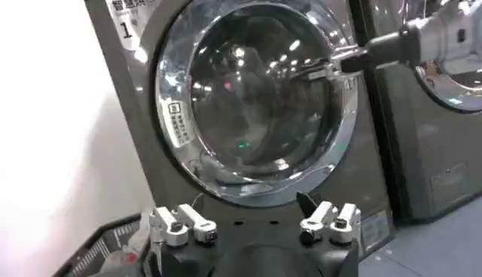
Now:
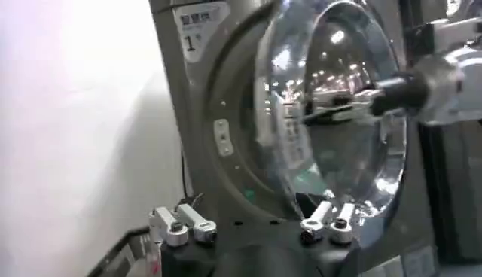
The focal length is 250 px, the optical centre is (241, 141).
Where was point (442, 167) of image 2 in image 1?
[394, 136]
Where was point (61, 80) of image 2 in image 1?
[11, 77]
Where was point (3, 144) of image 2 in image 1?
out of view
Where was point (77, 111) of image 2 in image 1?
[34, 108]
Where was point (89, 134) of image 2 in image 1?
[50, 132]
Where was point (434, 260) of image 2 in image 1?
[388, 223]
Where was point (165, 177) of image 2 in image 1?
[136, 169]
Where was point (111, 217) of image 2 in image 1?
[84, 213]
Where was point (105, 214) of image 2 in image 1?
[77, 212]
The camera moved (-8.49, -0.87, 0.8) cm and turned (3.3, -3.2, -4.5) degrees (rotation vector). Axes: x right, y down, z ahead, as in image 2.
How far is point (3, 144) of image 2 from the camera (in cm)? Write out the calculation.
Match in image 1: out of view, so can't triangulate
Depth by eye ≈ 105.2 cm
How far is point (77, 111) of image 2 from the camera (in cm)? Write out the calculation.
Match in image 1: (34, 108)
Lens distortion: small
Without the rotation = (34, 108) rotated by (-3.3, 3.2, 4.5) degrees = (60, 109)
Parallax in x = 60 - 77 = -17 px
Pixels from centre = 60 - 241 = -181 px
Depth = (focal length × move right - pixels from centre × move ahead) / parallax = (250 × (-8.49) - (-181) × 0.8) / (-17) = (-2122.5 - (-144.8)) / (-17) = -1977.7 / (-17) = 116.3 cm
